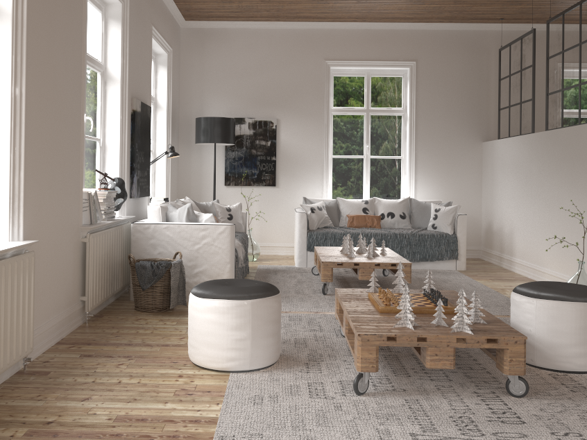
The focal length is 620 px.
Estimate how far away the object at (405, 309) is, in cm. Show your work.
Edge pixels: (406, 283), (401, 327)
Actual span ≈ 21.1 cm
Span in the image = √((406 − 401)² + (327 − 283)²) = 44 px
Distance from the camera = focal length × actual span / span in the image = 620 × 21.1 / 44 = 297.3 cm
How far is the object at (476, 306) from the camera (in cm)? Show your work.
Edge pixels: (473, 291), (482, 323)
Actual span ≈ 16.9 cm
Span in the image = √((482 − 473)² + (323 − 291)²) = 33 px
Distance from the camera = focal length × actual span / span in the image = 620 × 16.9 / 33 = 317.5 cm
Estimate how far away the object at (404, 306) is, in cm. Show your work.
Edge pixels: (404, 292), (404, 316)
Actual span ≈ 12.6 cm
Span in the image = 316 − 292 = 24 px
Distance from the camera = focal length × actual span / span in the image = 620 × 12.6 / 24 = 325.5 cm
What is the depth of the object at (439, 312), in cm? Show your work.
Edge pixels: (439, 298), (446, 327)
Actual span ≈ 14.6 cm
Span in the image = √((446 − 439)² + (327 − 298)²) = 30 px
Distance from the camera = focal length × actual span / span in the image = 620 × 14.6 / 30 = 301.7 cm
